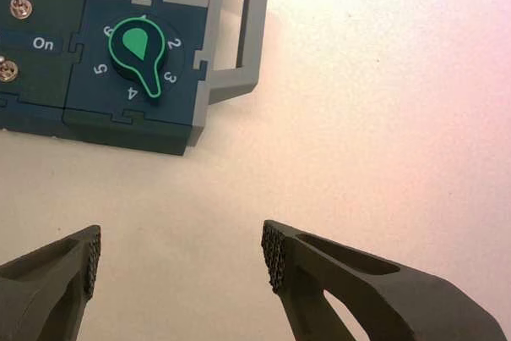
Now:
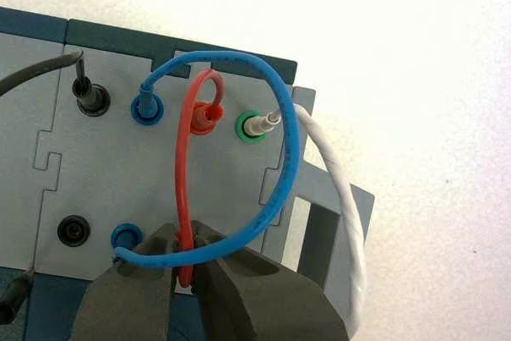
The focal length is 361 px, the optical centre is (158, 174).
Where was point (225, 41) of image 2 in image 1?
out of view
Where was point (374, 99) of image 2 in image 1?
out of view
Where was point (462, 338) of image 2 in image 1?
[382, 122]
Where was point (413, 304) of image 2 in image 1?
[342, 97]
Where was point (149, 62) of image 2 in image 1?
out of view
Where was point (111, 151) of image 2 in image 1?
out of view
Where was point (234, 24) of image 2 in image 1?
out of view
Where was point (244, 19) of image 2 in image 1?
out of view
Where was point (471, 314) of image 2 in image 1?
[385, 104]
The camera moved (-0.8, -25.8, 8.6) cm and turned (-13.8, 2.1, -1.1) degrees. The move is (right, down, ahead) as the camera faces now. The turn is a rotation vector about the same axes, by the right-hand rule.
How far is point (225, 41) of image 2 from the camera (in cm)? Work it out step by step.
Same point in image 1: out of view, so can't triangulate
Depth ≈ 23.7 cm
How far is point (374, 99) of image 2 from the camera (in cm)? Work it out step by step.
Same point in image 1: out of view, so can't triangulate
Depth ≈ 24.5 cm
